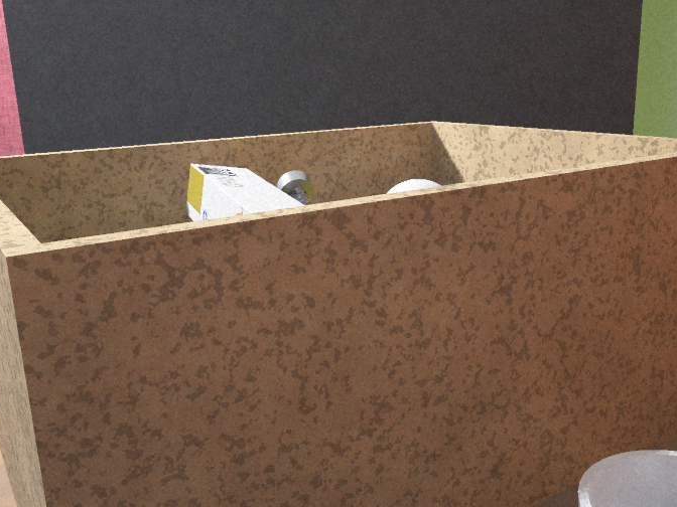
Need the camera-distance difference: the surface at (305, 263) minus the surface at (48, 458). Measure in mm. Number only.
35

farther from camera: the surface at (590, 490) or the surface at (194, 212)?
surface at (194, 212)

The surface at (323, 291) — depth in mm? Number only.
260

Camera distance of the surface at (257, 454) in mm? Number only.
259

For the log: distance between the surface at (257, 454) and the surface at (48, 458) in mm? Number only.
73

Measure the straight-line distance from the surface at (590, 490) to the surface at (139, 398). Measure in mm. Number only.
148

